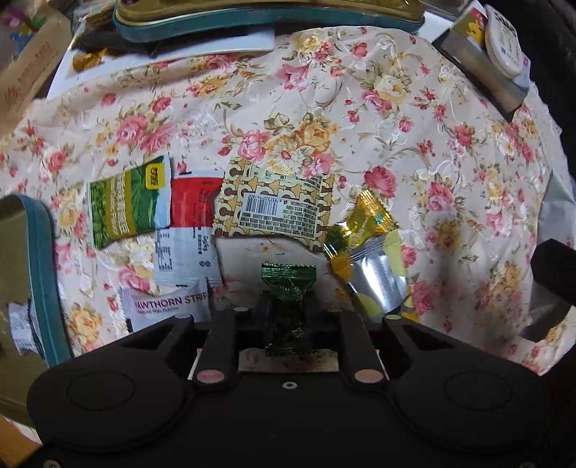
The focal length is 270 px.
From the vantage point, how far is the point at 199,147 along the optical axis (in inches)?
6.75

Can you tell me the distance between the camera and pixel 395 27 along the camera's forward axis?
0.18 meters

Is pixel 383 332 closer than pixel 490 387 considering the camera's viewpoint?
No

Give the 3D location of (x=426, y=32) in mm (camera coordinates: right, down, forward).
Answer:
(153, -228, 210)

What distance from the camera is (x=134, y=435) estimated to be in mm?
35

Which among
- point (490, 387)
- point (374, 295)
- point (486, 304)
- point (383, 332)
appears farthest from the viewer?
point (486, 304)

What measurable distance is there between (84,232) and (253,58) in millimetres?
185

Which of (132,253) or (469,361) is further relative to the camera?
(132,253)

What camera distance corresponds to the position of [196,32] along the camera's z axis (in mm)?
163

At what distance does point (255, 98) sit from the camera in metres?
0.18

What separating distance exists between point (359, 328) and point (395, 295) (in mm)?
80

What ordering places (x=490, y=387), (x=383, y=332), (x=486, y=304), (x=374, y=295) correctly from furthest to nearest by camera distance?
(x=486, y=304)
(x=374, y=295)
(x=383, y=332)
(x=490, y=387)

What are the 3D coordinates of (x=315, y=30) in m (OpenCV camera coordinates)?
(0.020, -0.164, 0.170)

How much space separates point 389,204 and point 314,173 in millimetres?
57

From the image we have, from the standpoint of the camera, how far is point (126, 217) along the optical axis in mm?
150

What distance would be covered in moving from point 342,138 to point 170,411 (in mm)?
185

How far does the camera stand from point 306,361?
16.0cm

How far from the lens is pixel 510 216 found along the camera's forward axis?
0.19 m

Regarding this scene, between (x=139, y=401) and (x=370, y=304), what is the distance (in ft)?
0.45

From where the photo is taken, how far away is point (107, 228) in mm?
150

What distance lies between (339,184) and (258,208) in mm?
59

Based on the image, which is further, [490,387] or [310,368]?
[310,368]

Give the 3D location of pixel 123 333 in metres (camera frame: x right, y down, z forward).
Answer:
(-0.116, 0.069, 0.151)
